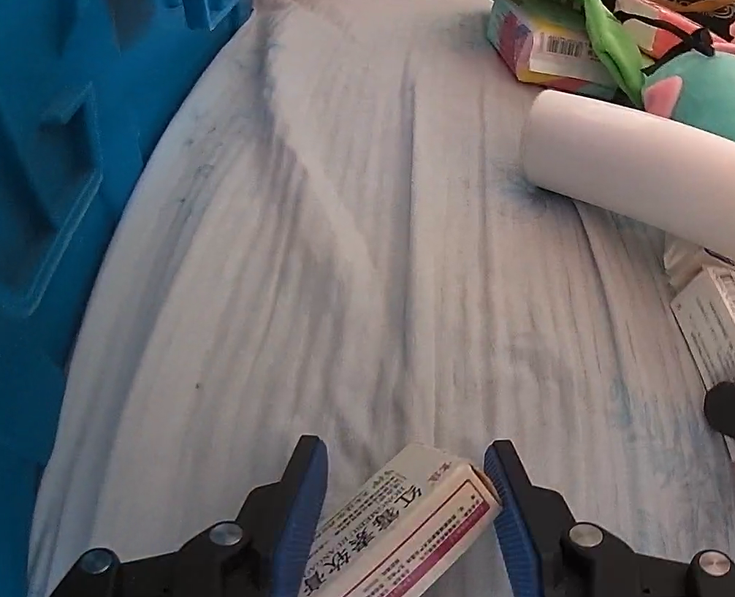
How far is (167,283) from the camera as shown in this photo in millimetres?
151

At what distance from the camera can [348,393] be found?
13.1cm

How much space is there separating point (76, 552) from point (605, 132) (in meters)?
0.232

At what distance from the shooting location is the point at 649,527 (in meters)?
0.105

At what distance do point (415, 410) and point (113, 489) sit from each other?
9.6 cm

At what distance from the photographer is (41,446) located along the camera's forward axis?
0.108 metres

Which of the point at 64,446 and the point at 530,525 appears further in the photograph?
the point at 64,446

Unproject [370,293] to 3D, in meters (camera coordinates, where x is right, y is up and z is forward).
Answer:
(0.001, 0.002, 0.151)

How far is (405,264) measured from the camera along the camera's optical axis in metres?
0.160

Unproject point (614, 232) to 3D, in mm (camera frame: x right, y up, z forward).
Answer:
(108, 31, 176)

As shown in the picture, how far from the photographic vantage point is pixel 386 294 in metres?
0.152

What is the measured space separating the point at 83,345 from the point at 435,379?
12.1 cm

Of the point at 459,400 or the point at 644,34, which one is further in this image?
the point at 644,34

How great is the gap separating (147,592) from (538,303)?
146mm

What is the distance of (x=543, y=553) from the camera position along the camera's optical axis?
6.7 centimetres

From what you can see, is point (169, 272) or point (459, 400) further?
point (169, 272)

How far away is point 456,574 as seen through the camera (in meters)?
0.102

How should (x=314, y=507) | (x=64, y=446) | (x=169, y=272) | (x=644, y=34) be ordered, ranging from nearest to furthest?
(x=314, y=507)
(x=64, y=446)
(x=169, y=272)
(x=644, y=34)

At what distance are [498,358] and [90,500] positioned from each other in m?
0.138

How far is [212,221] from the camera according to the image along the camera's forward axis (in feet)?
0.551

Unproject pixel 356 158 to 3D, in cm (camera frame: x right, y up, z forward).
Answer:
(-0.6, 6.2, 19.3)

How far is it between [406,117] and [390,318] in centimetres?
12.1

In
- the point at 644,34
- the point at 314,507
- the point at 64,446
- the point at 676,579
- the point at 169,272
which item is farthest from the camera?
the point at 644,34
